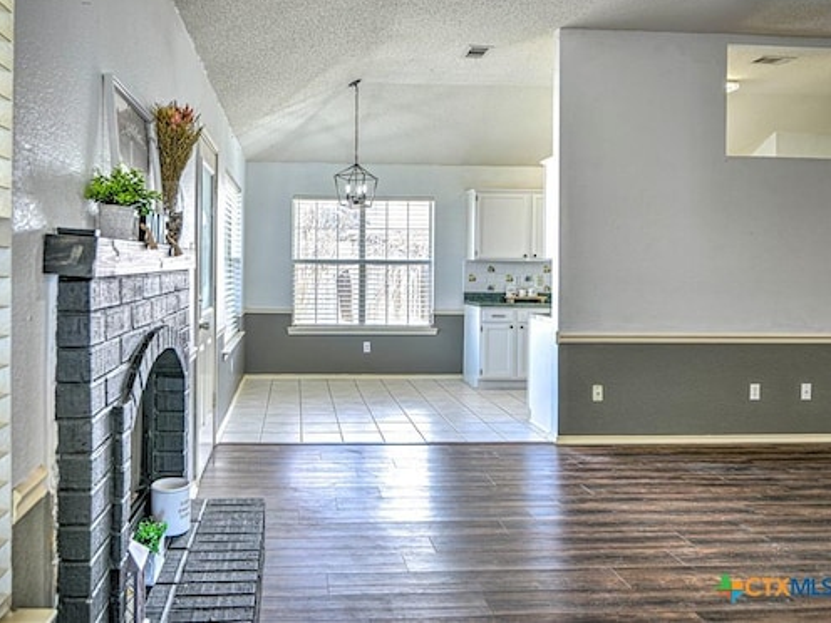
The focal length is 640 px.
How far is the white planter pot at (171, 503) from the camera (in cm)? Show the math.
Endpoints: (172, 476), (172, 537)
Actual size ≈ 24.3 cm
Size in pixels = 537 - 476 = 61 px
Distance = focal length * actual size / size in pixels = 640 * 24.3 / 61 = 255.0 cm
